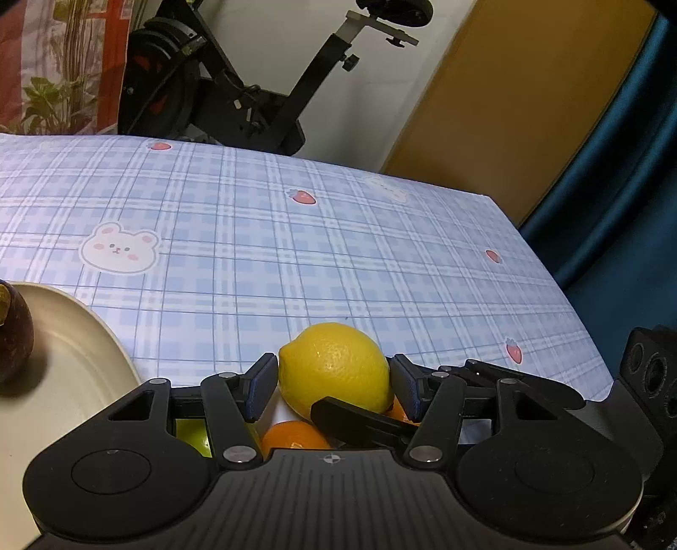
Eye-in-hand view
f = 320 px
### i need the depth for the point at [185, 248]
21.0 centimetres

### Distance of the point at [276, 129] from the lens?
86.3 centimetres

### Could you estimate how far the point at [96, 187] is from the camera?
21.2 centimetres

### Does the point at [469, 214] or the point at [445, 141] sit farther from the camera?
the point at [445, 141]

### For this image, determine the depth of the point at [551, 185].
51.1 centimetres

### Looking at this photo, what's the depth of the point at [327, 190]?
32.9 centimetres

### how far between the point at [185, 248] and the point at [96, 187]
12.0 centimetres

